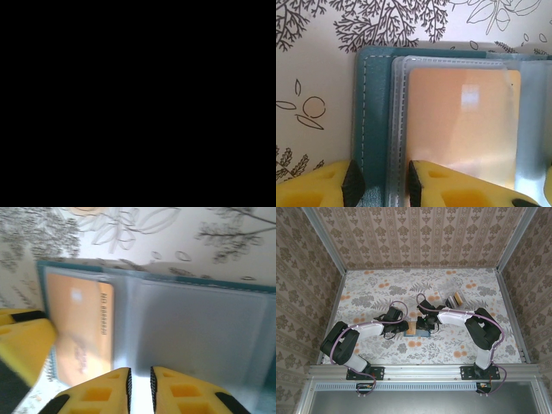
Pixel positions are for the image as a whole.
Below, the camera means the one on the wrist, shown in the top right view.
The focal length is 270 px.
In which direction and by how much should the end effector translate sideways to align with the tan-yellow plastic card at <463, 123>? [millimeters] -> right by 32 millimeters
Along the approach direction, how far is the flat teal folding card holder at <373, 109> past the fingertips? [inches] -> roughly 0.4 inches
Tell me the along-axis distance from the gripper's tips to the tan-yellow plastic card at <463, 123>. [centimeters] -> roughly 1.7 centimeters
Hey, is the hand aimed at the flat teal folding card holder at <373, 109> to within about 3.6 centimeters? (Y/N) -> Y
